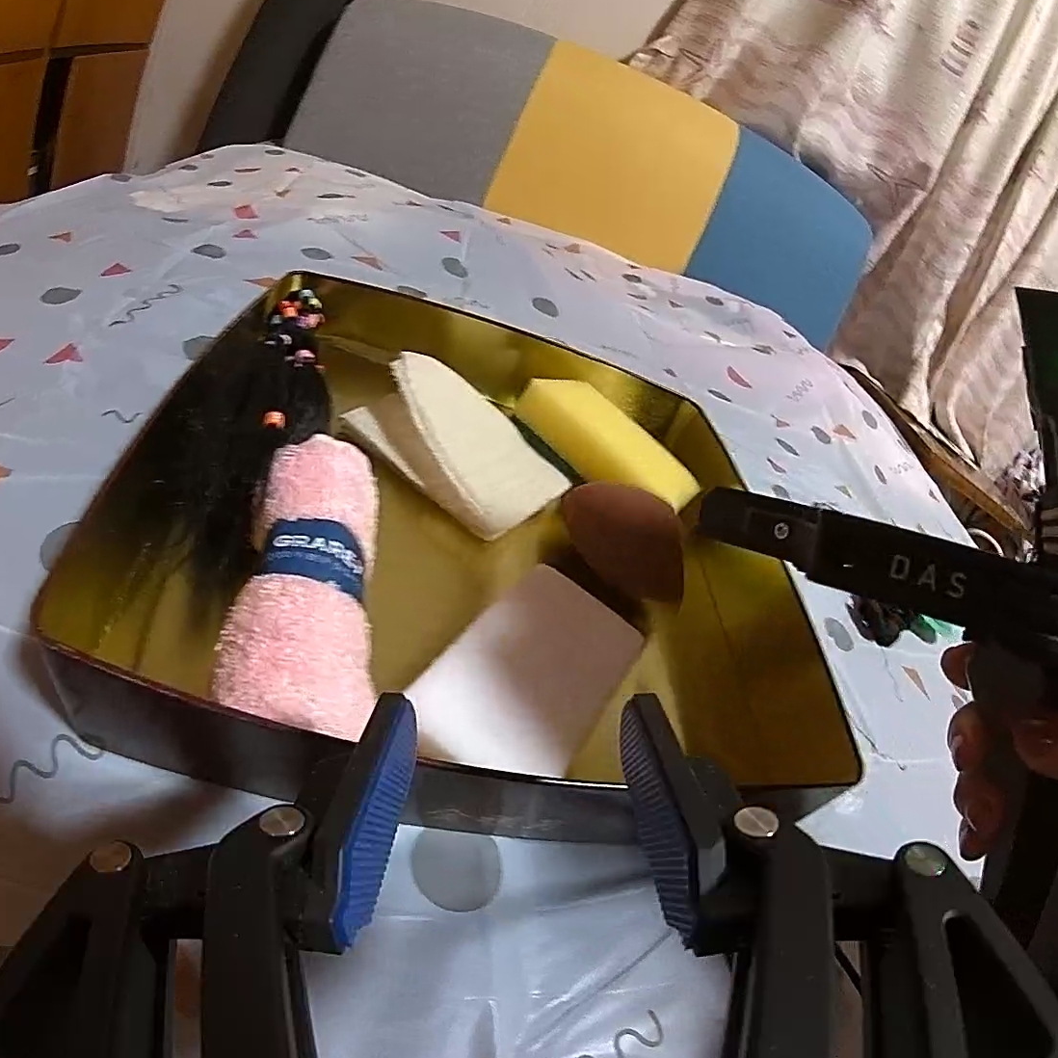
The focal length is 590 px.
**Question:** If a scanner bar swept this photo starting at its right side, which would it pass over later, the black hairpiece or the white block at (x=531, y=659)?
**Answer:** the black hairpiece

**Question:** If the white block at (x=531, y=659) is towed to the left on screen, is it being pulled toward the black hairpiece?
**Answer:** yes

